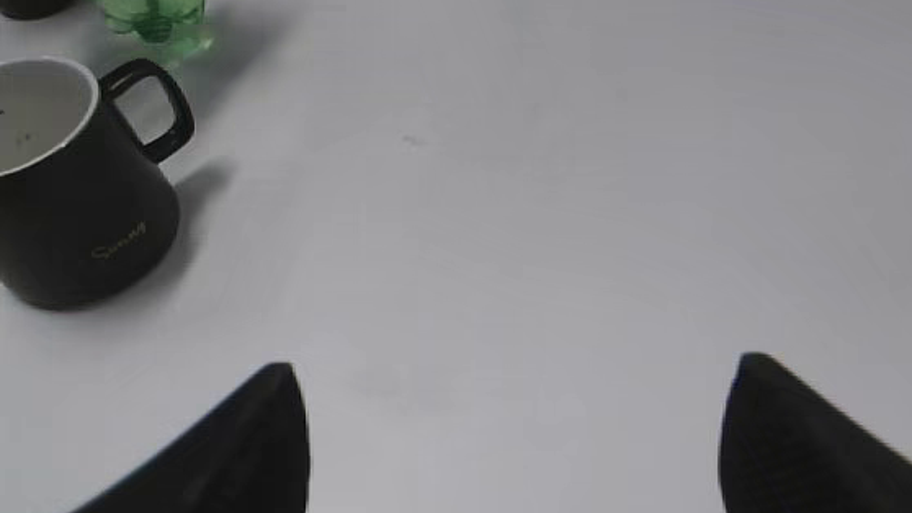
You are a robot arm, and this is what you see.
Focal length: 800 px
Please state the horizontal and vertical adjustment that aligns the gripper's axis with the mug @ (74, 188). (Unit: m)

0.185 to the left and 0.043 down

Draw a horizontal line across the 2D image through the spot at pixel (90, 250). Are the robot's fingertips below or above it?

below

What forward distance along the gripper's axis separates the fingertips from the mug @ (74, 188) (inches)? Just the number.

9.1

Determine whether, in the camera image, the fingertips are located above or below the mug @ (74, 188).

below

